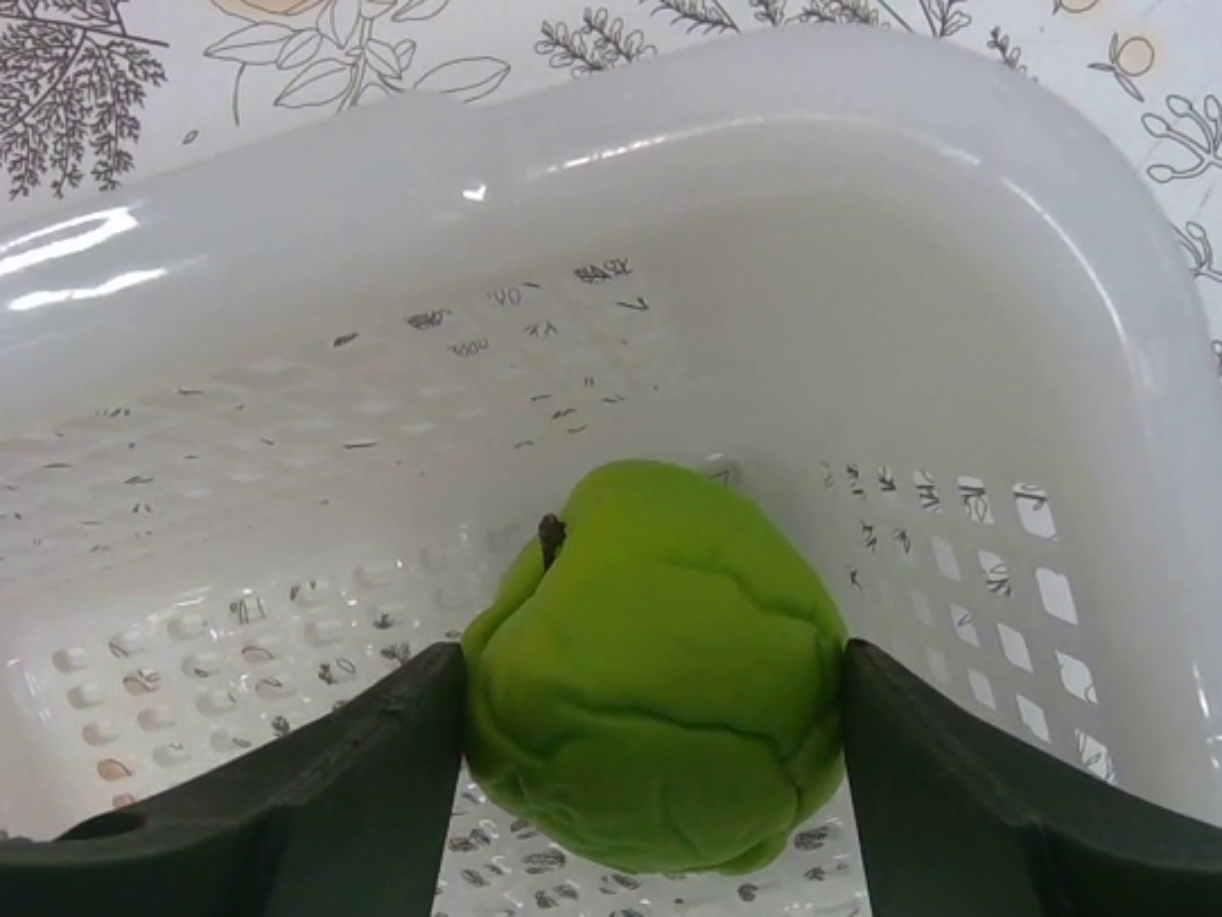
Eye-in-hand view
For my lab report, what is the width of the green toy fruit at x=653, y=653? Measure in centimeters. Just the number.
6
